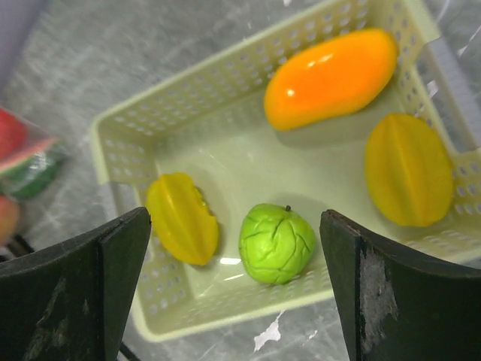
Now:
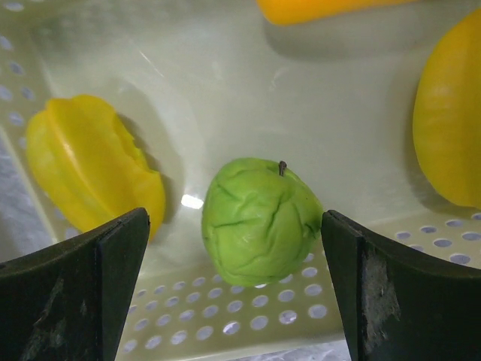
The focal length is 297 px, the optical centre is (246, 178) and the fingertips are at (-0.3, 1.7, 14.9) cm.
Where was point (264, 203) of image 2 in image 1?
[271, 221]
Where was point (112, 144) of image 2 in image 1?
[190, 198]
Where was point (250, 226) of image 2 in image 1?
[263, 234]
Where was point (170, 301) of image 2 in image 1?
[217, 307]
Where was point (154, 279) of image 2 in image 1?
[207, 299]
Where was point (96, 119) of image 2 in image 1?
[183, 185]
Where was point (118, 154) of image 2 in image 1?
[192, 203]
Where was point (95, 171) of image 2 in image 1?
[180, 209]
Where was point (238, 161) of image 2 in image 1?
[260, 204]
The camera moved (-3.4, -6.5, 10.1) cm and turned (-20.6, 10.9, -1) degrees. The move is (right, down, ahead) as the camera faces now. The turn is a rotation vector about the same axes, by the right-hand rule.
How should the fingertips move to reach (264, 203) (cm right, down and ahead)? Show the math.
Match in image 1: (271, 221)
Lens distortion: small
With the camera's turn undone = (271, 221) rotated by (20.6, -10.9, 1) degrees = (214, 112)
Parallax in y = 112 − 203 = -91 px
Pixels from centre = 112 − 178 = -66 px
Depth = (focal length × move down − pixels from centre × move ahead) ÷ parallax = (297 × (-6.5) − (-66) × 10.1) ÷ (-91) = (-1930.5 − (-666.6)) ÷ (-91) = -1263.9 ÷ (-91) = 13.9 cm
Right of the camera = (x − centre x) × depth ÷ focal length = (264 − 246) × 13.9 ÷ 297 = 0.8 cm
Down from the camera = (y − centre y) × depth ÷ focal length = (203 − 178) × 13.9 ÷ 297 = 1.2 cm
From the fingertips = (right, down, depth) − fingertips = (0.8, 1.2, 13.9) − (-0.3, 1.7, 14.9) = (1.1, -0.5, -1.0) cm
Between the fingers? maybe
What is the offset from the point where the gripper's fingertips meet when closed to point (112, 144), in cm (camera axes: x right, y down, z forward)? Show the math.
Match in image 1: (190, 198)
Lens distortion: small
With the camera's turn undone = (190, 198) rotated by (20.6, -10.9, 1) degrees = (125, 85)
Parallax in y = 85 − 144 = -59 px
Pixels from centre = 85 − 178 = -93 px
Depth = (focal length × move down − pixels from centre × move ahead) ÷ parallax = (297 × (-6.5) − (-93) × 10.1) ÷ (-59) = (-1930.5 − (-939.3)) ÷ (-59) = -991.2 ÷ (-59) = 16.8 cm
Right of the camera = (x − centre x) × depth ÷ focal length = (112 − 246) × 16.8 ÷ 297 = -7.6 cm
Down from the camera = (y − centre y) × depth ÷ focal length = (144 − 178) × 16.8 ÷ 297 = -1.9 cm
From the fingertips = (right, down, depth) − fingertips = (-7.6, -1.9, 16.8) − (-0.3, 1.7, 14.9) = (-7.3, -3.6, 1.9) cm
Between the fingers? no
